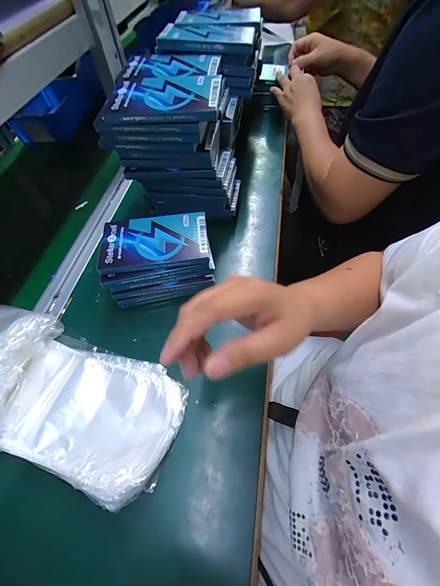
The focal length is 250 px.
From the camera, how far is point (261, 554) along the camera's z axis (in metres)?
0.281

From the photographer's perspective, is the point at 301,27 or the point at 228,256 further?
the point at 301,27

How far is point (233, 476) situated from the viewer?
0.254m

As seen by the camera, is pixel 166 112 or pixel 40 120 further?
pixel 40 120

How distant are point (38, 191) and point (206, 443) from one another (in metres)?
0.809

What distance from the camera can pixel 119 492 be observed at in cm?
22.3

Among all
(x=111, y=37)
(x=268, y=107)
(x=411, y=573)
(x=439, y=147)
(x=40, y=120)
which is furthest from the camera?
(x=268, y=107)

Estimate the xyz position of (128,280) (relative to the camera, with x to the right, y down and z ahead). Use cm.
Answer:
(-11.4, -1.6, 31.5)

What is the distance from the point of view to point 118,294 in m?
0.332

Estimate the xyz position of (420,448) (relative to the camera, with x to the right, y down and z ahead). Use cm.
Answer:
(11.9, 9.2, 15.1)

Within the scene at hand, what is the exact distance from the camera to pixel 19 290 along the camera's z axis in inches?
29.38

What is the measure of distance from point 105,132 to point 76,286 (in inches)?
8.51

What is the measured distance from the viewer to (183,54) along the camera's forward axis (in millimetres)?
357

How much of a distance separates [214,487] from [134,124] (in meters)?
0.408

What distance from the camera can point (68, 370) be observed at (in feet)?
0.996

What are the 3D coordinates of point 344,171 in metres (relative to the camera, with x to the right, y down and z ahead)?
(0.192, -0.188, 0.392)

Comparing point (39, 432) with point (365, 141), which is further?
point (365, 141)

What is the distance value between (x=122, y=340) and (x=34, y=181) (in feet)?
2.131

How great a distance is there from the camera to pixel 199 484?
0.826 ft

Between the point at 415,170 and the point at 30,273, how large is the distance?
943 mm

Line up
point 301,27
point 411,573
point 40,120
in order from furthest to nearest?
1. point 301,27
2. point 40,120
3. point 411,573

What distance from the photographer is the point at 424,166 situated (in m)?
0.343

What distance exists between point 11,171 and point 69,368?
654mm
